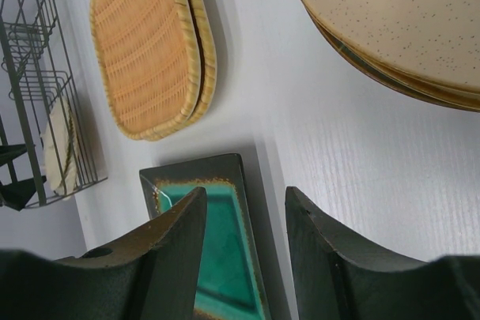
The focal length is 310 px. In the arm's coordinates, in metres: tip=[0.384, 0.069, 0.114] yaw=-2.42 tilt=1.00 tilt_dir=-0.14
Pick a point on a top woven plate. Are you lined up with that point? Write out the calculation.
Top woven plate: at (143, 30)
Where the gripper would land if lowered straight down: (347, 163)
Offset right in the picture ≈ -0.228 m
Offset up in the picture ≈ 0.116 m
Picture right, in the arm's axes = (cos(yaw), sin(yaw)) = (cos(-2.42), sin(-2.42)) = (-0.751, -0.661)
Picture up, in the arm's axes = (-sin(yaw), cos(yaw)) = (0.661, -0.751)
Move = offset right × picture right + offset up × picture up = -0.228 × (-0.751, -0.661) + 0.116 × (0.661, -0.751) = (0.248, 0.064) m
Goal = tip + move = (0.384, 0.069) + (0.248, 0.064) = (0.632, 0.133) m
Distance to move = √(0.248² + 0.064²) = 0.256 m
Lined up (within 0.02 m)? 0.256 ≥ 0.02, so no
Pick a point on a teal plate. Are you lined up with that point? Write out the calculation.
Teal plate: at (231, 310)
Where the gripper would land if lowered straight down: (347, 163)
Offset right in the picture ≈ -0.124 m
Offset up in the picture ≈ -0.185 m
Picture right, in the arm's axes = (cos(yaw), sin(yaw)) = (cos(-2.42), sin(-2.42)) = (-0.751, -0.661)
Picture up, in the arm's axes = (-sin(yaw), cos(yaw)) = (0.661, -0.751)
Move = offset right × picture right + offset up × picture up = -0.124 × (-0.751, -0.661) + (-0.185) × (0.661, -0.751) = (-0.029, 0.221) m
Goal = tip + move = (0.384, 0.069) + (-0.029, 0.221) = (0.355, 0.290) m
Distance to move = √((-0.029)² + 0.221²) = 0.223 m
Lined up (within 0.02 m)? 0.223 ≥ 0.02, so no
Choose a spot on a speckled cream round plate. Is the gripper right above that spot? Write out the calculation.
Speckled cream round plate: at (425, 18)
Where the gripper would land if lowered straight down: (347, 163)
Offset right in the picture ≈ 0.062 m
Offset up in the picture ≈ 0.077 m
Picture right, in the arm's axes = (cos(yaw), sin(yaw)) = (cos(-2.42), sin(-2.42)) = (-0.751, -0.661)
Picture up, in the arm's axes = (-sin(yaw), cos(yaw)) = (0.661, -0.751)
Move = offset right × picture right + offset up × picture up = 0.062 × (-0.751, -0.661) + 0.077 × (0.661, -0.751) = (0.004, -0.099) m
Goal = tip + move = (0.384, 0.069) + (0.004, -0.099) = (0.388, -0.030) m
Distance to move = √(0.004² + (-0.099)²) = 0.099 m
Lined up (within 0.02 m)? 0.099 ≥ 0.02, so no
